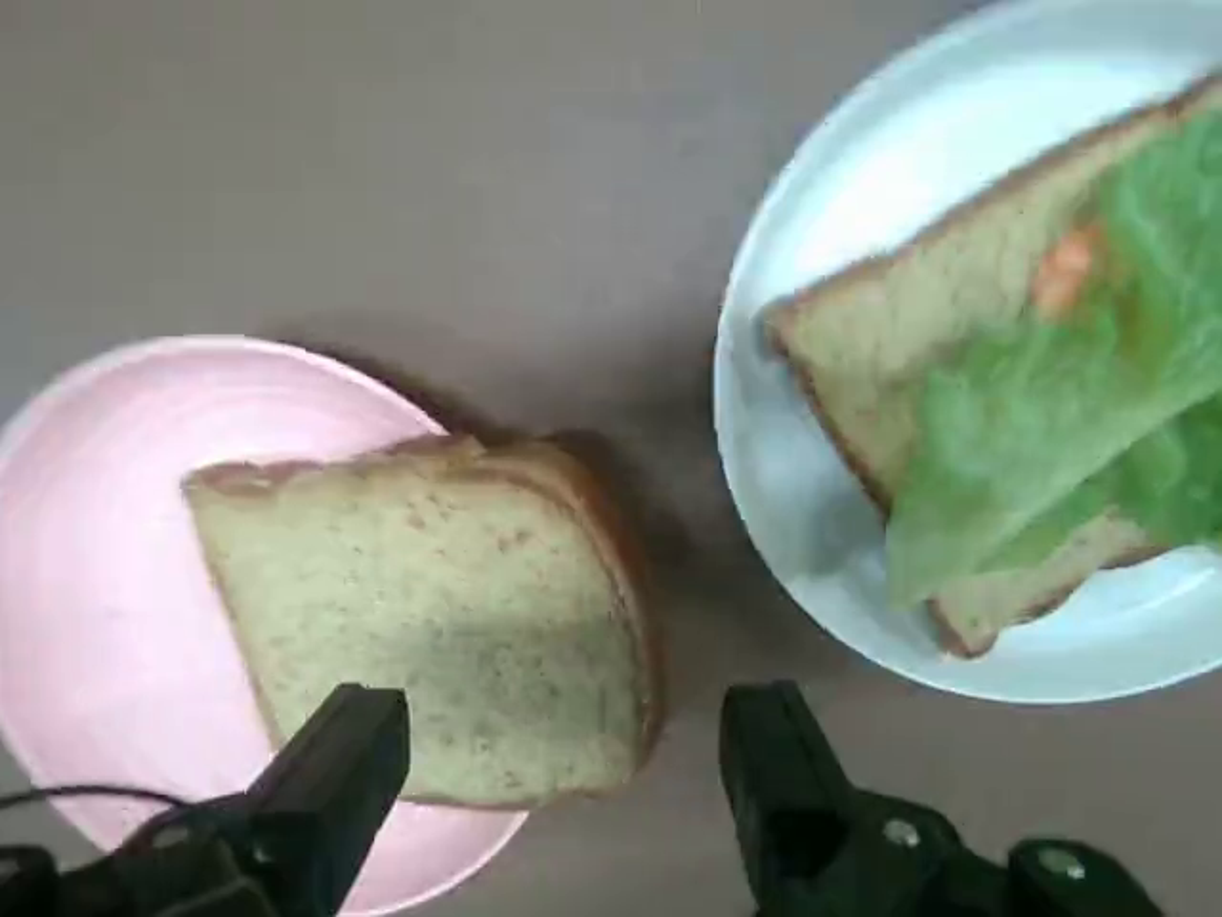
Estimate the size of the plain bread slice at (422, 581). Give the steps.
True size: about 10.7 cm
Edges: (403, 441), (454, 803)
Size in the image = sqrt((454 - 403)^2 + (803 - 441)^2) = 366 px
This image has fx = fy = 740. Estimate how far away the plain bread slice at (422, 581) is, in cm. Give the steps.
Distance from the camera = focal length * true size / size in the image = 740 * 10.7 / 366 = 21.6 cm
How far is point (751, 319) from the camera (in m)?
0.202
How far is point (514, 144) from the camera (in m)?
0.215
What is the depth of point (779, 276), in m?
0.203
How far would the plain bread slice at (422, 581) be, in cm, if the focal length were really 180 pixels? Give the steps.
Distance from the camera = focal length * true size / size in the image = 180 * 10.7 / 366 = 5.3 cm
